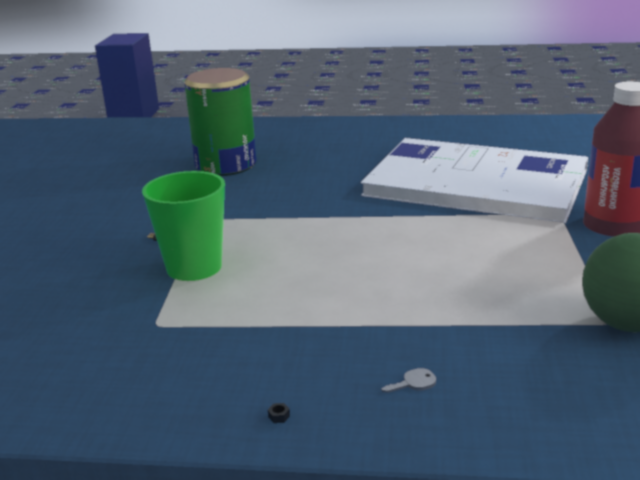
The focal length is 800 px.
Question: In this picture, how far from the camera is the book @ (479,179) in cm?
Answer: 84.4cm.

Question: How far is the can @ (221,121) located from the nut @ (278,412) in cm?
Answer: 44.3cm.

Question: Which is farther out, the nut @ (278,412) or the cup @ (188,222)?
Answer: The cup.

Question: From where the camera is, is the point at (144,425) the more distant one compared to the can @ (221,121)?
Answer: No.

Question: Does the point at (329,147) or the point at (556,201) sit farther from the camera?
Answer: The point at (329,147).

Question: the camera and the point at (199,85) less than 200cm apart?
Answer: Yes.

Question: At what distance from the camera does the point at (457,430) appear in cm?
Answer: 51.5cm.

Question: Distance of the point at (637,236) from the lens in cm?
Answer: 58.5cm.

